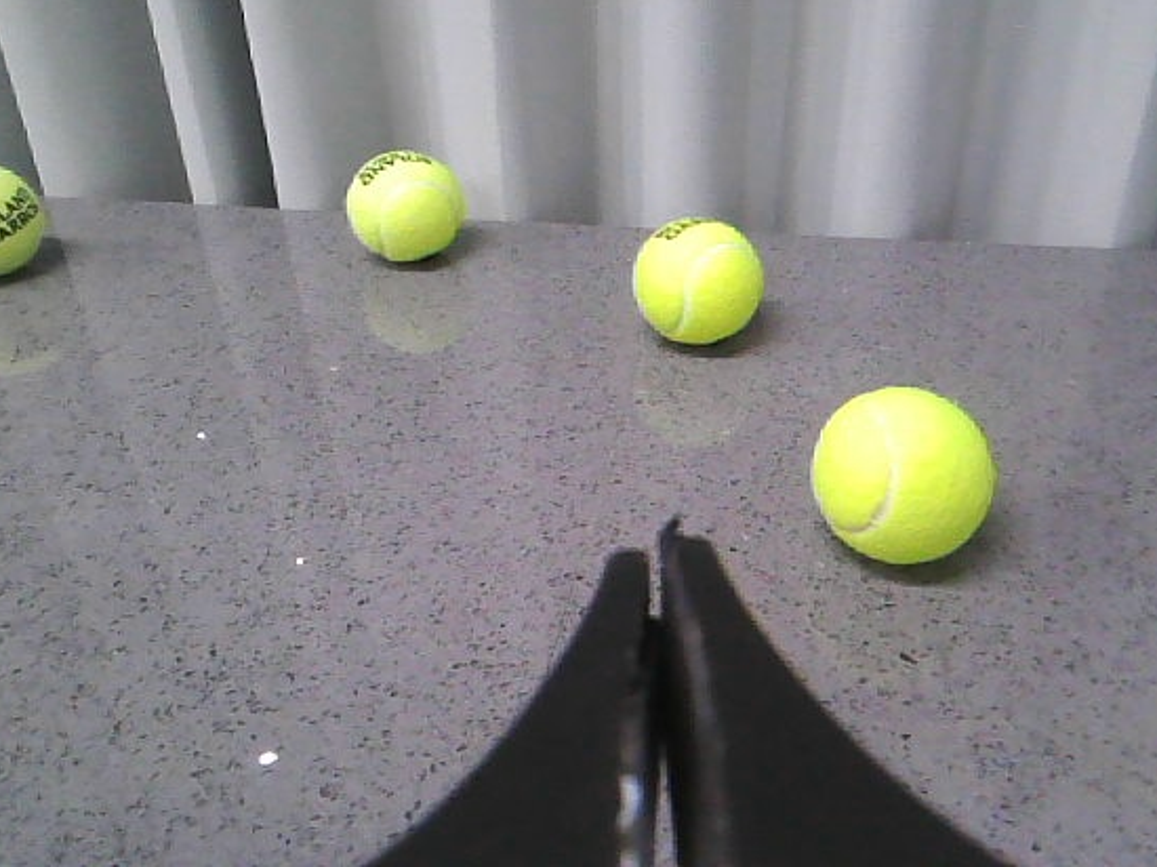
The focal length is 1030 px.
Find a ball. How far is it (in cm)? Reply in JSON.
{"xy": [905, 468], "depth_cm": 36.5}
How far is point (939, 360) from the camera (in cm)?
53.1
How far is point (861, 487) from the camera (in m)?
0.372
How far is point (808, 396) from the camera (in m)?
0.502
